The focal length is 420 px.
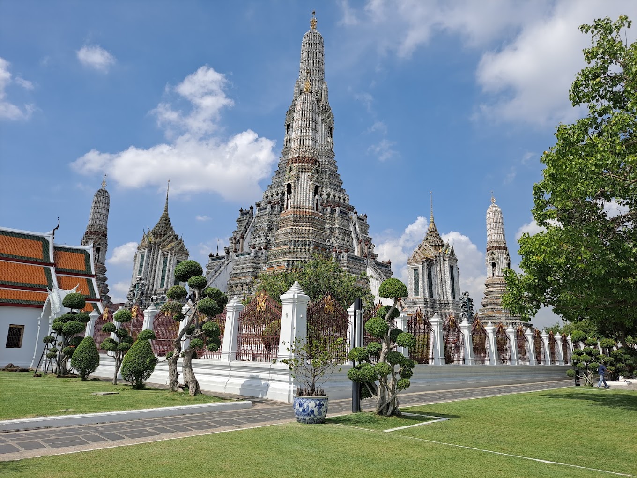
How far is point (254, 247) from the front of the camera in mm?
40469

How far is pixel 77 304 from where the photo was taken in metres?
16.9

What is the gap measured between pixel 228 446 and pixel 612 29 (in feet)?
44.9

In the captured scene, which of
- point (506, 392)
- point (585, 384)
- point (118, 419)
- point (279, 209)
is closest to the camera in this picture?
point (118, 419)

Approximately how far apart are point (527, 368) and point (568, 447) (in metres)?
17.4

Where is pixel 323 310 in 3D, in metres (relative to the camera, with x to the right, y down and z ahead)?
(0.16, 2.14, 12.70)

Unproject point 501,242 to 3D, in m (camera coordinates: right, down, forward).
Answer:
(18.80, 0.41, 43.50)

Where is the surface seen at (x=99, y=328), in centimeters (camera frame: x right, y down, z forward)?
(-1063, 434, 2050)

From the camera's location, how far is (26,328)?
20.4 meters

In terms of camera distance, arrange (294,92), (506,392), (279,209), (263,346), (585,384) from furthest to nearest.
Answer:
1. (294,92)
2. (279,209)
3. (585,384)
4. (506,392)
5. (263,346)

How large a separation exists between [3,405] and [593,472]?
10061mm

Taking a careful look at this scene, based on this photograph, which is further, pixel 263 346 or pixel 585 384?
pixel 585 384

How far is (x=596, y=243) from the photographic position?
9828mm

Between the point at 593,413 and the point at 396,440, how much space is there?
6.85 m

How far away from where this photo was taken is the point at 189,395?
10.3 metres

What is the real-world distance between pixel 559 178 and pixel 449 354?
29.5 ft

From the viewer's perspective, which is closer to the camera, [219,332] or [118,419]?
[118,419]

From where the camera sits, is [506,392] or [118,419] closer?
[118,419]

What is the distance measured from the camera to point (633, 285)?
10648 millimetres

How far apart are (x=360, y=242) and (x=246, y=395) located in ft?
114

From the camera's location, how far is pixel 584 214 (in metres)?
11.2

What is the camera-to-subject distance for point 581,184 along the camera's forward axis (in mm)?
10141

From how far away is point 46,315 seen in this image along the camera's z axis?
67.7ft
